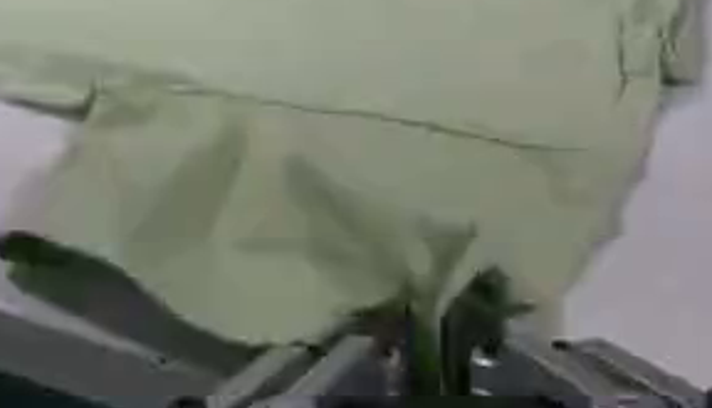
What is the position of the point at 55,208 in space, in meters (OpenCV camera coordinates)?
(-0.090, 0.001, 0.253)

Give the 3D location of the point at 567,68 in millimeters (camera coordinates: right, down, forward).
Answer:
(98, -63, 369)

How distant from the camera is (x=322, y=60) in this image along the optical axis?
0.364 metres

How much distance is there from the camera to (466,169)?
0.301 m

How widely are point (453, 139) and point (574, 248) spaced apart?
0.232 ft

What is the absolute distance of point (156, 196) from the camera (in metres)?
0.257

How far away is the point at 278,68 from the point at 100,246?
0.140 m

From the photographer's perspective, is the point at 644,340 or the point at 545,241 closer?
the point at 644,340

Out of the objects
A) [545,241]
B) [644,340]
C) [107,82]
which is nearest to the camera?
[644,340]

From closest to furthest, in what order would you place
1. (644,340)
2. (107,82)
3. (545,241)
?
(644,340), (545,241), (107,82)

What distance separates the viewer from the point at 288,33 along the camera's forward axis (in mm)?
383

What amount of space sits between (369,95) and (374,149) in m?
0.043

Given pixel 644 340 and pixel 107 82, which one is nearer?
pixel 644 340

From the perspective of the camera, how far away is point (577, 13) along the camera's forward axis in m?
0.419

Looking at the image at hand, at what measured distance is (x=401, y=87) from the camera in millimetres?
347

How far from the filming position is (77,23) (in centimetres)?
38.1

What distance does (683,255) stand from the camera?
27.5 cm

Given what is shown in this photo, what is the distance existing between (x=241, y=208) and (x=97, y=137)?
5.9 centimetres

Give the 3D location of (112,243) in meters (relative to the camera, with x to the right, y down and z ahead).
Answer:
(-0.069, 0.011, 0.241)

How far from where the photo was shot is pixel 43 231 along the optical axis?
24.6 cm

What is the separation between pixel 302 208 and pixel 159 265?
0.048 m

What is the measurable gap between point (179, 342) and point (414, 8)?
242 millimetres
